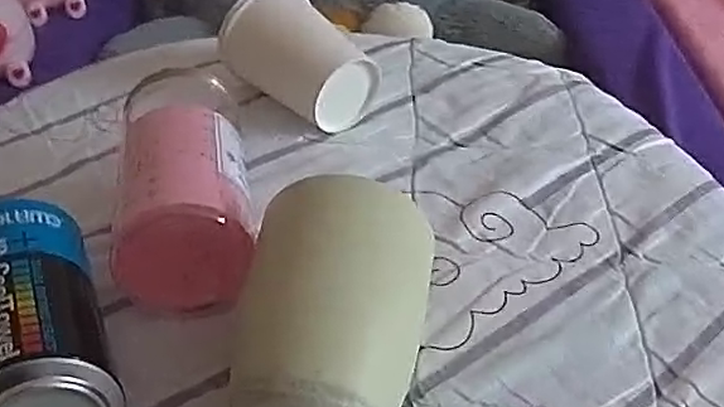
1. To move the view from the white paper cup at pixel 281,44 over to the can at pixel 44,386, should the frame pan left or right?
left
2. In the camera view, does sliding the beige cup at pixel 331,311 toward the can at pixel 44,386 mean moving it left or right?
left
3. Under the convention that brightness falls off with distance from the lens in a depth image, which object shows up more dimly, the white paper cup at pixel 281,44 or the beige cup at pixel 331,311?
the white paper cup
